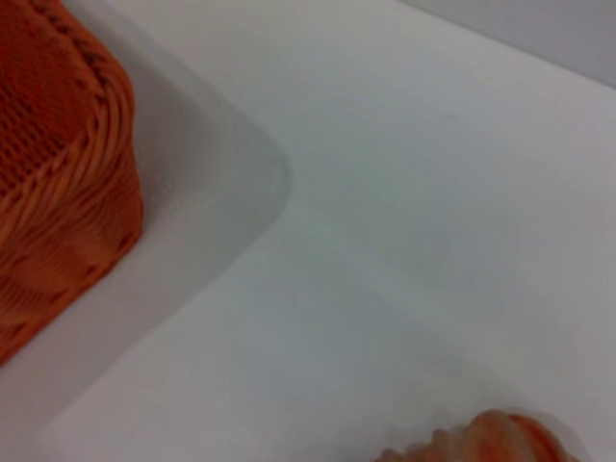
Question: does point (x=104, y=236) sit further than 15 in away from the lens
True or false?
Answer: false

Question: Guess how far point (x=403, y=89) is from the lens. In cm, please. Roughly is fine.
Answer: It's 30 cm away.

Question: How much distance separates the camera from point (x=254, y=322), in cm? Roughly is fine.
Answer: Point (x=254, y=322) sits about 26 cm away.

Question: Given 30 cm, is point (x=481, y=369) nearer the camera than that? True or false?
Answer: true

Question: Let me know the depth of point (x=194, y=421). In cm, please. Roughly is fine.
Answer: About 24 cm from the camera.

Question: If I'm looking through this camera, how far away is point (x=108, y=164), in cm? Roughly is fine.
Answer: 20 cm from the camera.

